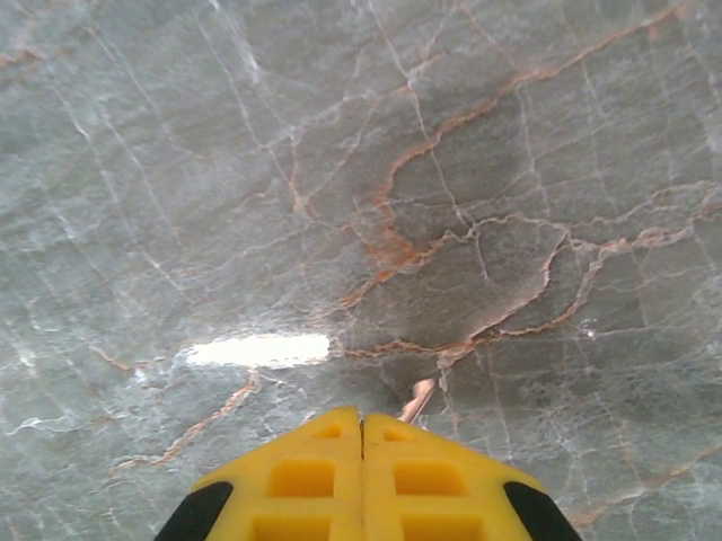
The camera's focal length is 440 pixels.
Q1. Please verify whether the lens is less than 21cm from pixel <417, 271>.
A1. yes

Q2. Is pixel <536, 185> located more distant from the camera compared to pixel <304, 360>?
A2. no

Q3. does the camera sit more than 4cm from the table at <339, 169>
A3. yes

